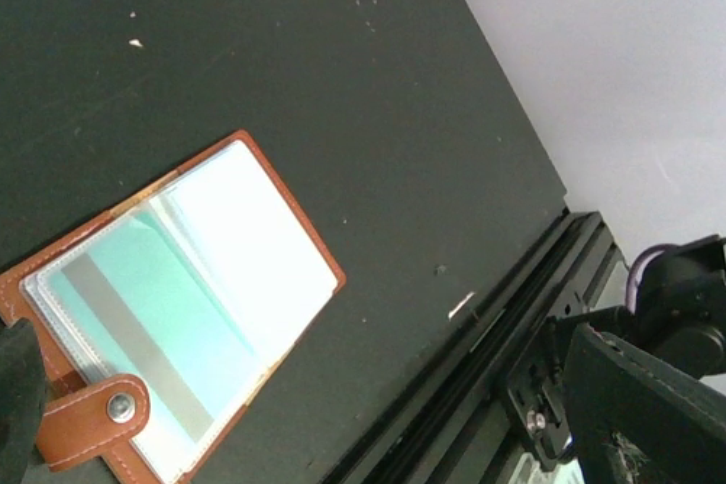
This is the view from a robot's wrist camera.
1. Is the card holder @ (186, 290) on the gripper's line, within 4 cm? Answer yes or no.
No
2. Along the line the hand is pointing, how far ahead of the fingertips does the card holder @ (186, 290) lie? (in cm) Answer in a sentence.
The forward distance from the fingertips along the gripper's pointing direction to the card holder @ (186, 290) is 12.5 cm.
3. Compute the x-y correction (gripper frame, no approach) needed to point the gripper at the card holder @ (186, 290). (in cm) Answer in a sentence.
The alignment correction needed for the card holder @ (186, 290) in the gripper frame is 5.2 cm to the left and 8.4 cm down.
